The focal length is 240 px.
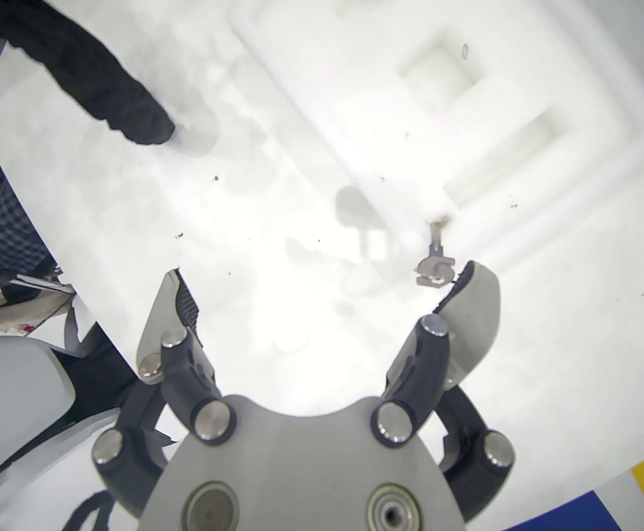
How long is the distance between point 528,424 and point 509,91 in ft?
0.995

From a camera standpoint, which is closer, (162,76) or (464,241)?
(464,241)

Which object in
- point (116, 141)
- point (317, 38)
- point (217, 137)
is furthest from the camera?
point (116, 141)

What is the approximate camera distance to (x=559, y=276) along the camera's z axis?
0.194 metres

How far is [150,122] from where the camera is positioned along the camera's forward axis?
18.9 cm

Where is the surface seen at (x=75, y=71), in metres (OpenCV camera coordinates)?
(-0.143, -0.114, 0.134)

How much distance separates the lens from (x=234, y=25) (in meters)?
0.190

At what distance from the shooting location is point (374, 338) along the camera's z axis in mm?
244

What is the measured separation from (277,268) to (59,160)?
35.3 centimetres

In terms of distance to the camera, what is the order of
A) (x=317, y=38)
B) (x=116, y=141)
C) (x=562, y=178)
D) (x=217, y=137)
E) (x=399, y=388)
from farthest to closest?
(x=116, y=141) → (x=217, y=137) → (x=317, y=38) → (x=562, y=178) → (x=399, y=388)

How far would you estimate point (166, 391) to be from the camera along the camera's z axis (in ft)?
0.221

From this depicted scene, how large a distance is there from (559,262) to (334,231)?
20.3 cm

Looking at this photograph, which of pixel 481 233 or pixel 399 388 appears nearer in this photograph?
pixel 399 388

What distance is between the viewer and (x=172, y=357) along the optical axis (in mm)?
77

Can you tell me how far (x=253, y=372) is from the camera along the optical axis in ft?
0.940

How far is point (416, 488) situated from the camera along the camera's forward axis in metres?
0.046

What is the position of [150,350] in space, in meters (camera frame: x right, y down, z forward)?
(-0.057, 0.034, 0.084)

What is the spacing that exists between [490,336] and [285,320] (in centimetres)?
21.7

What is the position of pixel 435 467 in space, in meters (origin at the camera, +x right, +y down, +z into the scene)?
(0.028, 0.047, 0.049)

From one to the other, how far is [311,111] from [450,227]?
0.141 m

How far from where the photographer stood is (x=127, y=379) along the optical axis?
66.5 cm

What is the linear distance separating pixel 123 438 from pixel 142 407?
10 mm
